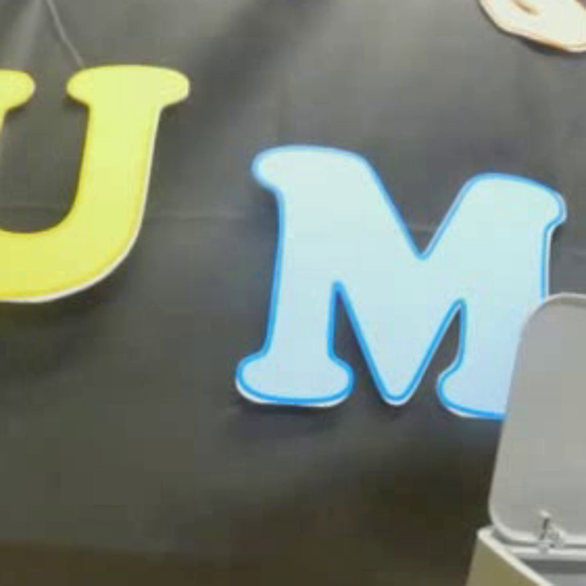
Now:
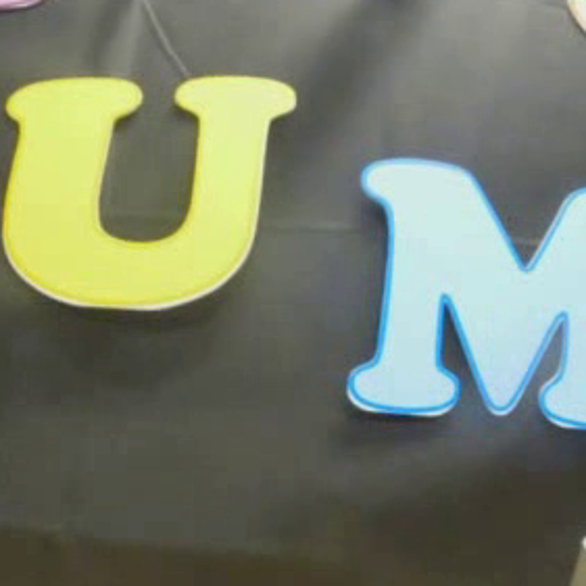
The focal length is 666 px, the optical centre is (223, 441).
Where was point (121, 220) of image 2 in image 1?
[8, 211]
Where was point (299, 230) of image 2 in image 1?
[190, 219]
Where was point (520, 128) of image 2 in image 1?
[420, 115]
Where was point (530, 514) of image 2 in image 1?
[428, 507]
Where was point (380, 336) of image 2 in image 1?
[270, 326]
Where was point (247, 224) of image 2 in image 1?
[134, 213]
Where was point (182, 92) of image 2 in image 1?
[75, 82]
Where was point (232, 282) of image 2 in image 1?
[118, 272]
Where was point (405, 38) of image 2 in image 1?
[307, 27]
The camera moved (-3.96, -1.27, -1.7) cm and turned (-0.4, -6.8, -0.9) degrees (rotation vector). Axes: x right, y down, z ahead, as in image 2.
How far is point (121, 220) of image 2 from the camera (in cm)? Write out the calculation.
Match in image 1: (8, 211)
Lens distortion: too large to triangulate
Depth ≈ 74.1 cm
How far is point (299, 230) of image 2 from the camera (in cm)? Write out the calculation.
Match in image 1: (190, 219)
Lens distortion: too large to triangulate
Depth ≈ 72.6 cm
